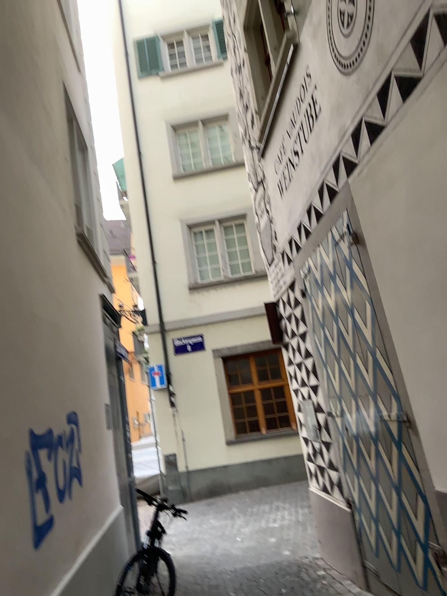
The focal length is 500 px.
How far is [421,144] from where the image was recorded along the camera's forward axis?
2309mm

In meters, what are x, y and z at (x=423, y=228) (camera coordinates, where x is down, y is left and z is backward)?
(-0.33, -0.96, -2.39)

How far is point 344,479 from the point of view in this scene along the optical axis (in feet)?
13.8

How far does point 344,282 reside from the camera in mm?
3547

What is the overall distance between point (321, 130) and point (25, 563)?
313 centimetres

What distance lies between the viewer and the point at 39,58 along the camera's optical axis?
4.53 metres

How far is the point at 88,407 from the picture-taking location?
15.4 ft

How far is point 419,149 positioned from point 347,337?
1661 millimetres

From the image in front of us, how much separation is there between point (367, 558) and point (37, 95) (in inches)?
182

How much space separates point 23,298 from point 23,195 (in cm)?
74

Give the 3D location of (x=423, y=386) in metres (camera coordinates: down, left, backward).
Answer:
(0.48, -1.06, -2.63)

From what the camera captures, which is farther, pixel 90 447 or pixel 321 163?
pixel 90 447

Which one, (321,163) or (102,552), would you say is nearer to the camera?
(321,163)

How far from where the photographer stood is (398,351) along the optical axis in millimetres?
2877

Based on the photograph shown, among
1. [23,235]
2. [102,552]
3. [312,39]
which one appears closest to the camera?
[23,235]

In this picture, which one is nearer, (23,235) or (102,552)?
(23,235)

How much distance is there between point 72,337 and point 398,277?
113 inches

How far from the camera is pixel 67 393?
3.85 meters

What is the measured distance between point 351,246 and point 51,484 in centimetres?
240

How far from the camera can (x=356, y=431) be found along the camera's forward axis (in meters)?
3.77

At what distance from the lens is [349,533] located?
173 inches

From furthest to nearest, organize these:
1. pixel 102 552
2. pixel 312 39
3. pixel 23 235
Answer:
pixel 102 552 → pixel 312 39 → pixel 23 235

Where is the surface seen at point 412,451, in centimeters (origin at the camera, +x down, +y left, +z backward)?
(90, -109, -288)
